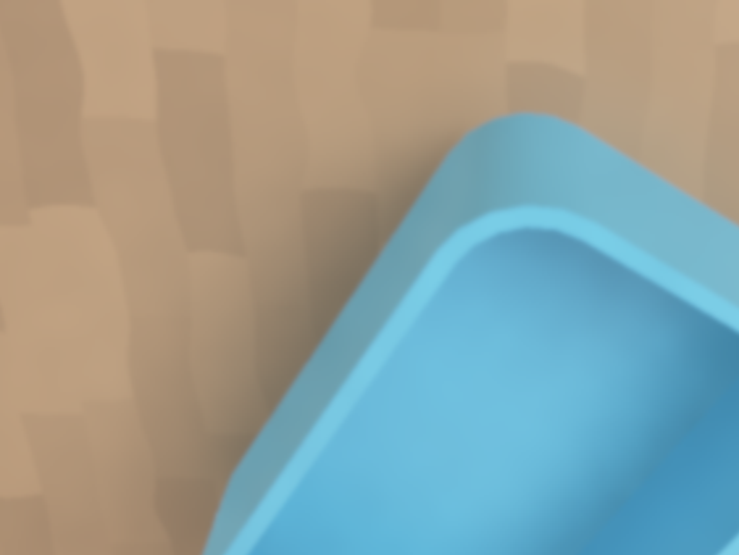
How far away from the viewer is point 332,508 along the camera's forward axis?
19.7cm

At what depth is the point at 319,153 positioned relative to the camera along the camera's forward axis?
0.539ft

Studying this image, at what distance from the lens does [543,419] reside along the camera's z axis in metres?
0.18

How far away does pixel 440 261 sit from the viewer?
5.25 inches

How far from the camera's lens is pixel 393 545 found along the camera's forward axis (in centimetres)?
20.0

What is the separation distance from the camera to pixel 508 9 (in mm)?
149

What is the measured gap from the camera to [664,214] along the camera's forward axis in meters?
0.14

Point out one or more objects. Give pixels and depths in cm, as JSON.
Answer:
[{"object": "tray", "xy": [511, 458], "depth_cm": 18.7}]
